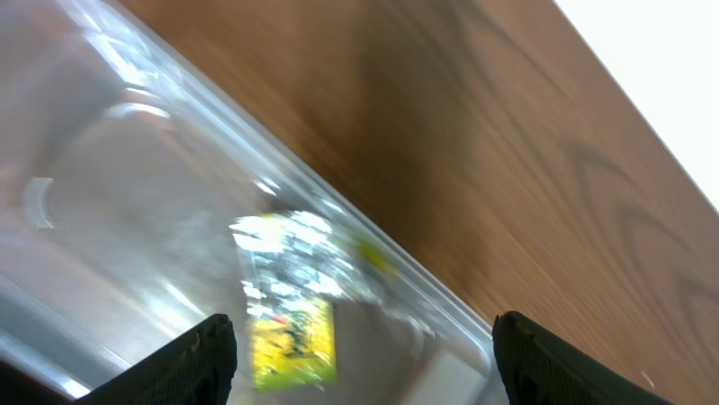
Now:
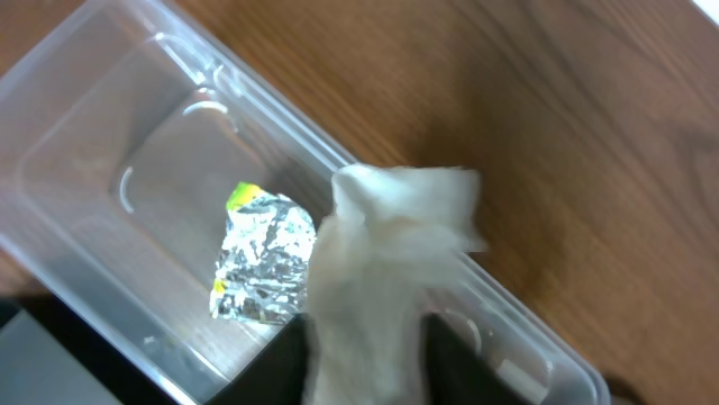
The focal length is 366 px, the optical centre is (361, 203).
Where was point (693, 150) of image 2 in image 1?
[583, 163]
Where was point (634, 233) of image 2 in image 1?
[541, 233]
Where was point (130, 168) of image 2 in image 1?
[49, 179]
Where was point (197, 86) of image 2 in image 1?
[128, 86]
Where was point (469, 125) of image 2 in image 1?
[410, 137]
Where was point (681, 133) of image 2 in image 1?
[575, 148]
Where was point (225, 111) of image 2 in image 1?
[164, 116]
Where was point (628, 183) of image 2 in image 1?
[537, 191]
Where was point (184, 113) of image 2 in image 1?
[112, 115]
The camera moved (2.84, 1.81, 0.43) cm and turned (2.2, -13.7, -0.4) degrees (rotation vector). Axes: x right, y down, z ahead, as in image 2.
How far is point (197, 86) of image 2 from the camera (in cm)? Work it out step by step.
Same point in image 1: (128, 86)
Lens distortion: small
Corrected for the turn = (128, 86) rotated by (-2.2, 13.7, 0.4) degrees = (239, 112)
Parallax in x = 239 − 197 = 42 px
Pixels from centre = 239 − 361 = -122 px
Depth = (focal length × move right − pixels from centre × move ahead) ÷ parallax = (366 × 2.84 − (-122) × 0.43) ÷ 42 = (1039.44 − (-52.46)) ÷ 42 = 1091.9 ÷ 42 = 26.0 cm
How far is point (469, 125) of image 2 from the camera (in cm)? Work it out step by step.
Same point in image 1: (410, 137)
Lens distortion: small
Corrected for the turn = (410, 137) rotated by (-2.2, 13.7, 0.4) degrees = (504, 148)
Parallax in x = 504 − 469 = 35 px
Pixels from centre = 504 − 361 = 143 px
Depth = (focal length × move right − pixels from centre × move ahead) ÷ parallax = (366 × 2.84 − 143 × 0.43) ÷ 35 = (1039.44 − 61.49) ÷ 35 = 977.95 ÷ 35 = 27.9 cm
